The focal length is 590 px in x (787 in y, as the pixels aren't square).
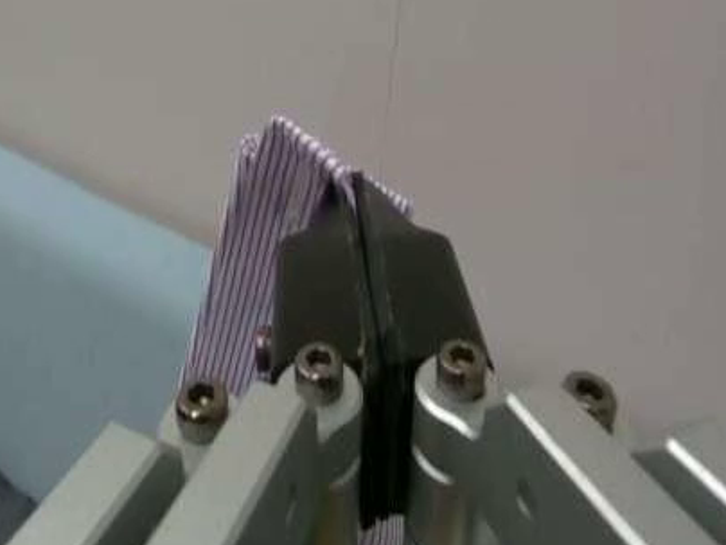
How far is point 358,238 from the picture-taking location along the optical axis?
0.123m

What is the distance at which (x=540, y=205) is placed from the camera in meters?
0.592

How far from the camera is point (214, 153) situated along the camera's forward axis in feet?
2.366

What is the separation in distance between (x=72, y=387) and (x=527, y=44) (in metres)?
0.644

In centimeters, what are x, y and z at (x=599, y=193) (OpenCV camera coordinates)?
(21.8, -5.6, 56.9)

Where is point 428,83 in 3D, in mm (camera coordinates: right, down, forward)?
(65, -143, 594)

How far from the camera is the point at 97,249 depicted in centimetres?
70.9

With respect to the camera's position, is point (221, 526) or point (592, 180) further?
point (592, 180)

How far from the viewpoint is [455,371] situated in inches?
3.65

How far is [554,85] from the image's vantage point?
55.1cm

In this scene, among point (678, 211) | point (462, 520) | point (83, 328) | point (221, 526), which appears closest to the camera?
point (221, 526)

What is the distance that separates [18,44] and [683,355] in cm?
88.3

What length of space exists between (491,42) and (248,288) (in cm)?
46.4

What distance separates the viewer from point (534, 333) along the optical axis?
0.637 metres

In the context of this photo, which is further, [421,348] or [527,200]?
[527,200]

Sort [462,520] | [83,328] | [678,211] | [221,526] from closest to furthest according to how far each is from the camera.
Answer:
1. [221,526]
2. [462,520]
3. [678,211]
4. [83,328]

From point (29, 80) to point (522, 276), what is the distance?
71.3 centimetres

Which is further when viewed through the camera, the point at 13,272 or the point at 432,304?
the point at 13,272

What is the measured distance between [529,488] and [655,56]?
515mm

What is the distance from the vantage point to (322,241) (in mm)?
121

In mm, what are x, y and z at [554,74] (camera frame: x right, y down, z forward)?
(173, -136, 548)

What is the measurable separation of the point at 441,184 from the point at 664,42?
217 millimetres

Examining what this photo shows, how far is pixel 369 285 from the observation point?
0.372 feet
